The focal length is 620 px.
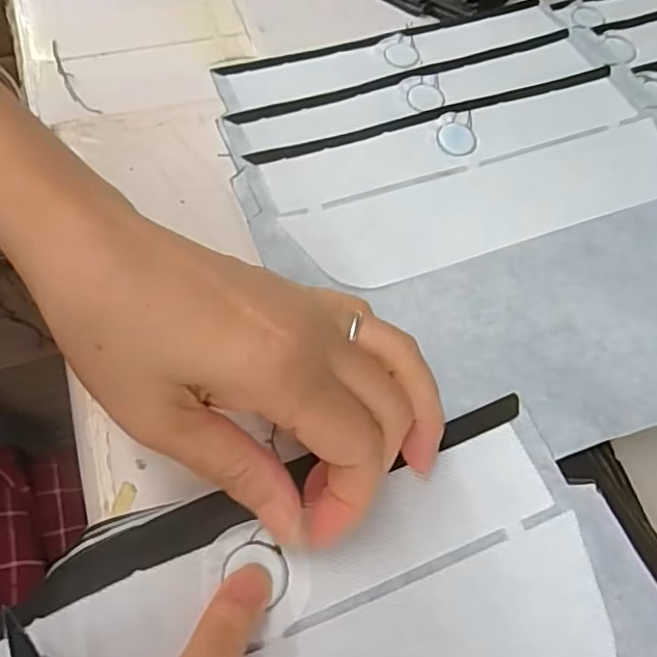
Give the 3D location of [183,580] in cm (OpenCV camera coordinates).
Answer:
(-5.0, 8.5, 21.6)

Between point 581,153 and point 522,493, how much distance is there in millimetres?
200

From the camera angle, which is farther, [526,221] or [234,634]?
[526,221]

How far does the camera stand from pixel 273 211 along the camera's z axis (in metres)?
0.31

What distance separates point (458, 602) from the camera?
0.22 metres

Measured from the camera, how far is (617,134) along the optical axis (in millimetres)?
350

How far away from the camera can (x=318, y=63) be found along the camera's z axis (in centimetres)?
37.3

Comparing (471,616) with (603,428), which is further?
(603,428)

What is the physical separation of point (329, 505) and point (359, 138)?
21.0cm

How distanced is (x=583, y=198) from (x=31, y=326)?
36.6cm

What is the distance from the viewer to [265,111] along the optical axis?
34.5 cm

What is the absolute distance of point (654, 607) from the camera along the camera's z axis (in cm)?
22.2

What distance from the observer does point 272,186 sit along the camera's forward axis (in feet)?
1.04

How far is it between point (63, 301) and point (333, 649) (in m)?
0.14

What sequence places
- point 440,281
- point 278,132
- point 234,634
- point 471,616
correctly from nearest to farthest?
point 234,634
point 471,616
point 440,281
point 278,132

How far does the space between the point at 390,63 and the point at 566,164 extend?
0.12 meters

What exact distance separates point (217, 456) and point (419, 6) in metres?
0.38

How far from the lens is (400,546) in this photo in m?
0.23

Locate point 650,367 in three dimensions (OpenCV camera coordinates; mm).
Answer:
(140, 16, 278)

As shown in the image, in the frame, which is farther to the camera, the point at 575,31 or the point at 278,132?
the point at 575,31

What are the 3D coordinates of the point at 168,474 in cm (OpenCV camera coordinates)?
(-6.4, 5.7, 24.8)

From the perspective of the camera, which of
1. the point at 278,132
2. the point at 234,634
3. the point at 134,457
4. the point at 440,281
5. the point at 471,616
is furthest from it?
the point at 278,132

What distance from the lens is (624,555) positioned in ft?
0.76
